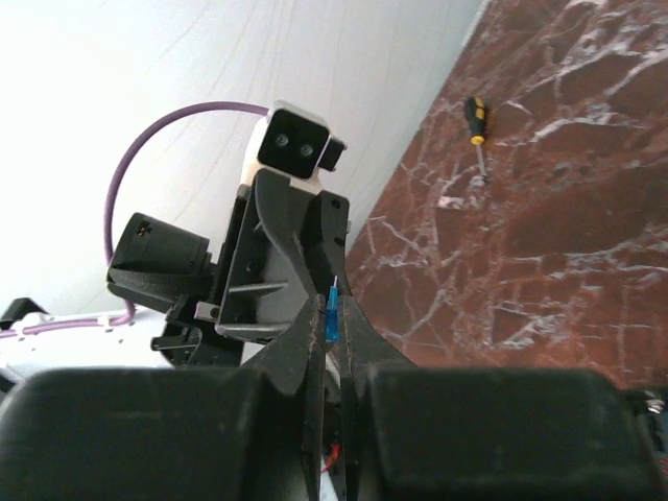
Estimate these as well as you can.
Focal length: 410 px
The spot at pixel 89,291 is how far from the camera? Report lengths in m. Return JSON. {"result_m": 0.712}
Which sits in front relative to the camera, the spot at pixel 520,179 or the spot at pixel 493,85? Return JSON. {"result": "spot at pixel 520,179"}
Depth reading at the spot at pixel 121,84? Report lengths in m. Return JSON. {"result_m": 0.590}
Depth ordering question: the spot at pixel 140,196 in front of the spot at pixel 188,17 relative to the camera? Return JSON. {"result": false}
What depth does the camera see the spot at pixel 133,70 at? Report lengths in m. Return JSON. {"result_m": 0.586}
